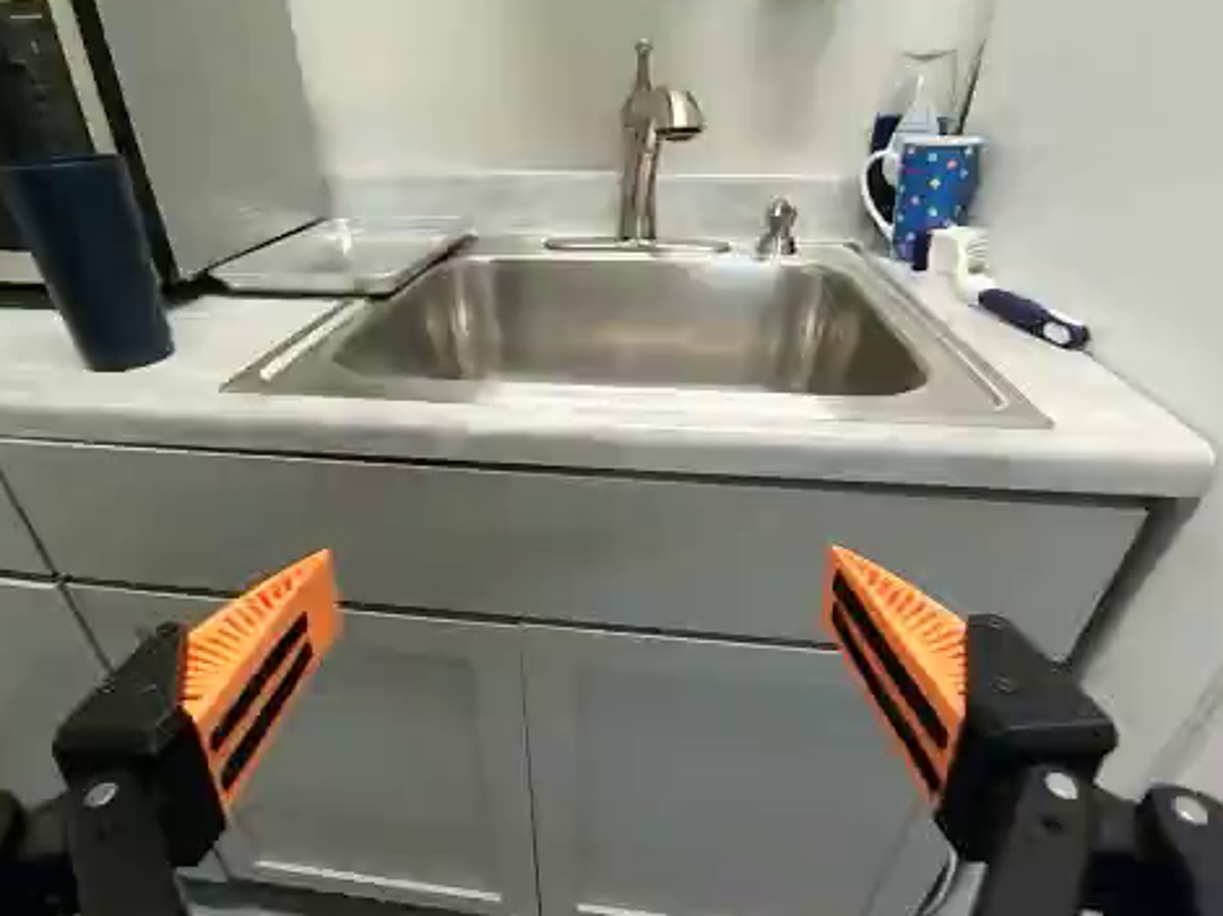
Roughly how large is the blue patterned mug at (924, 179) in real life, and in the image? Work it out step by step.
Physical span ≈ 11.5 cm
Opposite edges: (896, 145), (959, 221)
Apparent span = √((959 - 896)² + (221 - 145)²) = 99 px
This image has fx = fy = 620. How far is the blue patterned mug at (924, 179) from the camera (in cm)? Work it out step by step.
Depth = focal length × physical span / apparent span = 620 × 11.5 / 99 = 72.0 cm
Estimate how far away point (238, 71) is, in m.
0.690
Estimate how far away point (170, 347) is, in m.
0.539
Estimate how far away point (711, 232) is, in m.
0.876
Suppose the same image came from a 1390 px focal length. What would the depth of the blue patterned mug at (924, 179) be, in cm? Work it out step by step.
Depth = focal length × physical span / apparent span = 1390 × 11.5 / 99 = 161.5 cm
